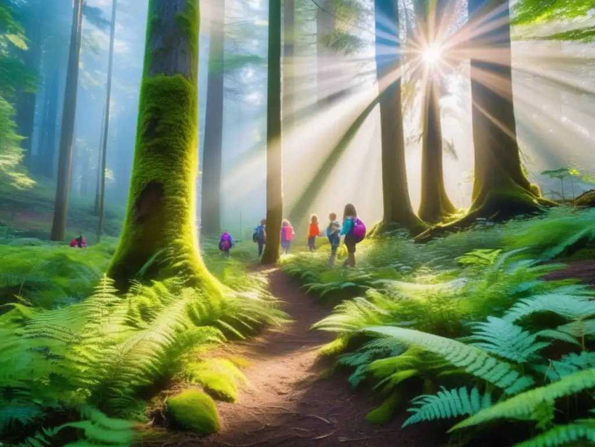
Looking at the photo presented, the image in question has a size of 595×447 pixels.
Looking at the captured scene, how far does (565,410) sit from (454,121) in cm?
2879

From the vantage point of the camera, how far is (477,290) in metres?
3.16

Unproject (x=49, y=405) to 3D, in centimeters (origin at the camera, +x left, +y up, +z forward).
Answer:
(139, -102, 201)

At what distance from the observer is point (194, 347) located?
10.8 feet

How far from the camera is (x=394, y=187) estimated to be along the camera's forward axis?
11719mm

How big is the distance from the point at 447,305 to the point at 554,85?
34269mm

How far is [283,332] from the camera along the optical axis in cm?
539

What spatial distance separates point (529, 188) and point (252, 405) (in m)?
9.50

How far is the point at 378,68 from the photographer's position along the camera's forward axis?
42.2 feet

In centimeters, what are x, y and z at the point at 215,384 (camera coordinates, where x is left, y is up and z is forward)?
(68, -133, 296)

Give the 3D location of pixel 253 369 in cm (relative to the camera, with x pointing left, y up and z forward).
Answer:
(47, -155, 380)

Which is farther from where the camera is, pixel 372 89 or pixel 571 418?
pixel 372 89

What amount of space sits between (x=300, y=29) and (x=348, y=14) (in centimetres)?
1104

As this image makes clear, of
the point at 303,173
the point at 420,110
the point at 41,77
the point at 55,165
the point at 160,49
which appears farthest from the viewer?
the point at 55,165

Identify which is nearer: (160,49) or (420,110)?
(160,49)

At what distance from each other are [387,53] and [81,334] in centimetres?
1310

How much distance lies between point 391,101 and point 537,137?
28784mm

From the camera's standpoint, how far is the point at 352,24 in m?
16.1

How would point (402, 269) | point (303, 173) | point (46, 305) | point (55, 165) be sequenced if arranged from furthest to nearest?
point (55, 165), point (303, 173), point (402, 269), point (46, 305)

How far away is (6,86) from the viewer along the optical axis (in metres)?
18.5

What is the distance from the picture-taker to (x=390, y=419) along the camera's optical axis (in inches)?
97.2

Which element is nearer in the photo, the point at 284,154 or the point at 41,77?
the point at 284,154

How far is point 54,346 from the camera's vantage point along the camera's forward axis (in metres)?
2.27
